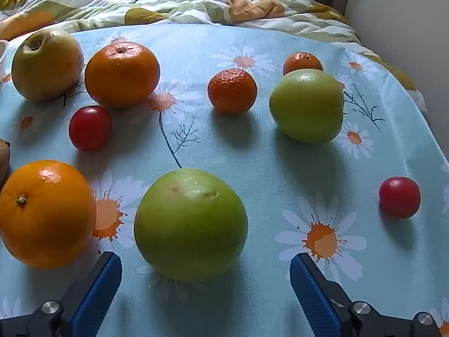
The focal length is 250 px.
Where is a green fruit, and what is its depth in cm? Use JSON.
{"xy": [190, 224], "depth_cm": 9.3}
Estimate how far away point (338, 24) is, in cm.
64.3
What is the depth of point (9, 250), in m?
0.096
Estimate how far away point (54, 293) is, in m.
0.117
